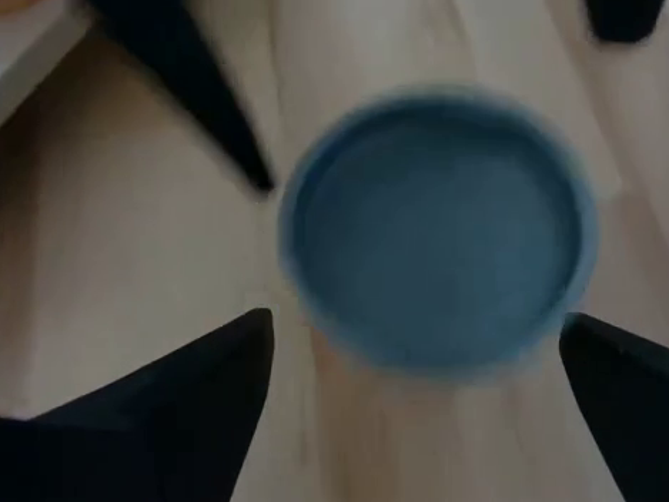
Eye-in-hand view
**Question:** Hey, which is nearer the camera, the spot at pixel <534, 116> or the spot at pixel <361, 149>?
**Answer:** The spot at pixel <361, 149>.

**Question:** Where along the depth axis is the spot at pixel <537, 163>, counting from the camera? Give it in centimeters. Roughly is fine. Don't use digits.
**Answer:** Ten centimetres.

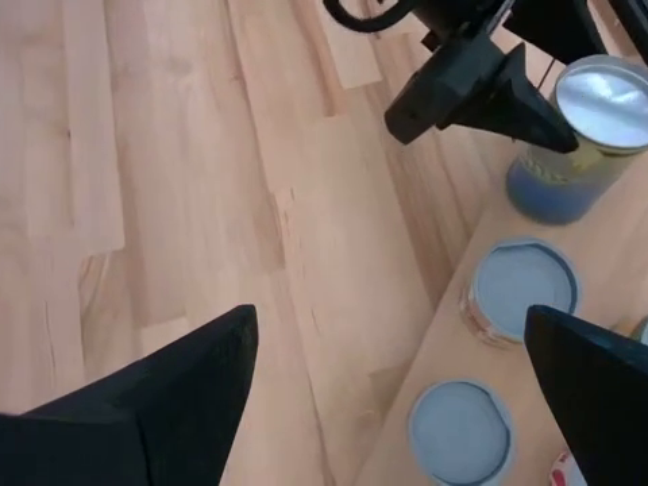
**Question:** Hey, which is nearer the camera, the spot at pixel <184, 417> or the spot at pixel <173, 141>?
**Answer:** The spot at pixel <184, 417>.

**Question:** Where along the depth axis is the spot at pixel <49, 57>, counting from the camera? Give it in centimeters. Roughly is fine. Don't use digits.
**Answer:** Fifty centimetres.

